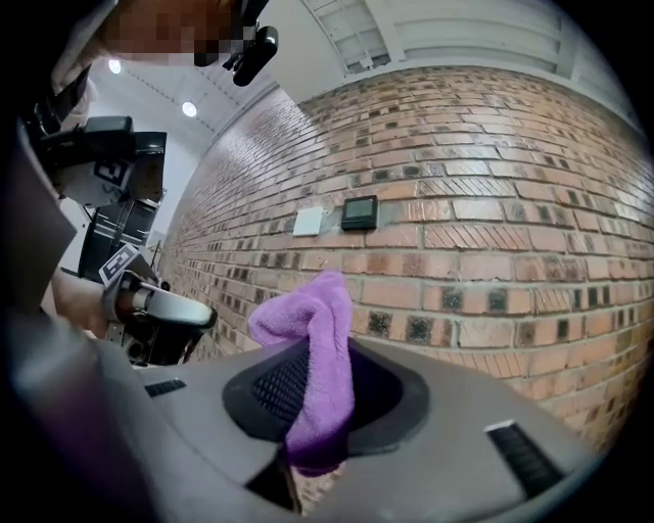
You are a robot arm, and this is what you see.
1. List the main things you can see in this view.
Purple cloth, gripper, brick wall, two small wall boxes, ceiling lights
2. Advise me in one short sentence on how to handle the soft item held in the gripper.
Keep a firm grip on the fabric and move it slowly so it doesn't slip or snag.
3. What's the z-distance of the panel at (361, 214) from the camera? Measure in metres.
It's about 0.361m away.
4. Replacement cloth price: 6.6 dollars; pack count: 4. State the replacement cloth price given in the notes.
6.6 dollars
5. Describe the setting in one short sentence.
It is an indoor space with a brick wall and a white ceiling with lights.
6. Need depth of the cloth at (307, 311) from the camera. Measure in metres.
0.107m from the camera.
